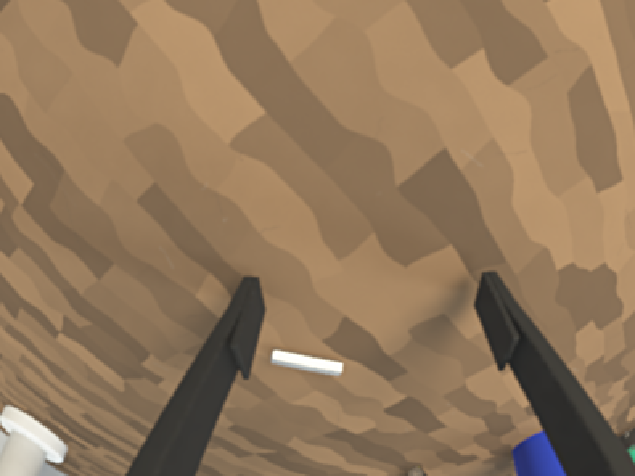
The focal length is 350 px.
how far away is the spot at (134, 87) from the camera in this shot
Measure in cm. Estimated at 9.8 cm.
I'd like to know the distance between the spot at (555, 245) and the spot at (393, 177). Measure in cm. Approximately 8.2 cm.
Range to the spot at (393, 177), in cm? That's 11.2 cm.
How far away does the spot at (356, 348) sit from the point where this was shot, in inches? About 6.1 in.
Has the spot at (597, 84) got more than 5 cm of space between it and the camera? Yes
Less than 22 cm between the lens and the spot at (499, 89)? Yes
